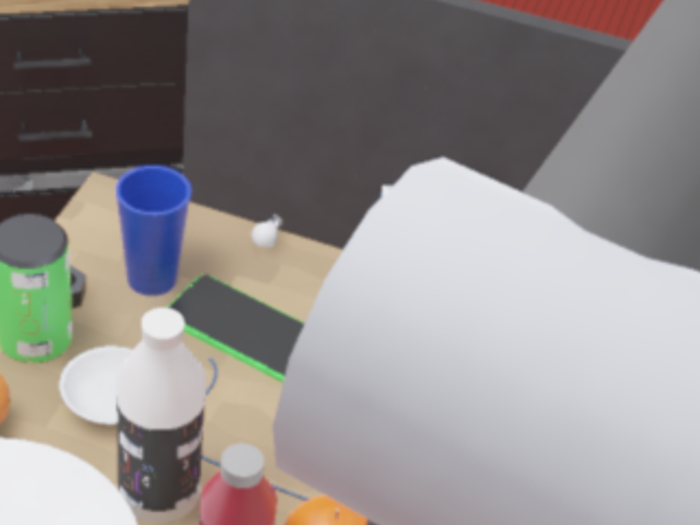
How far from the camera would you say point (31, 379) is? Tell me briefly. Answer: 1.24 metres from the camera.
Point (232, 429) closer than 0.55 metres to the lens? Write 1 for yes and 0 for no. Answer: 0
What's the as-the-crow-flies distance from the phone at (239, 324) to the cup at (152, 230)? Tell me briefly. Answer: About 0.12 metres, straight-line.
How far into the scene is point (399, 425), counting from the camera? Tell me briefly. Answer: About 0.38 metres.
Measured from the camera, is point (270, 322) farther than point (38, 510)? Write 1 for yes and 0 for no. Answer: 1
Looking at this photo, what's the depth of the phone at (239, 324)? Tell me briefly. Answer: The camera is 1.30 metres from the phone at (239, 324).
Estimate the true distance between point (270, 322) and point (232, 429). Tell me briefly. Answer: Around 0.13 metres.
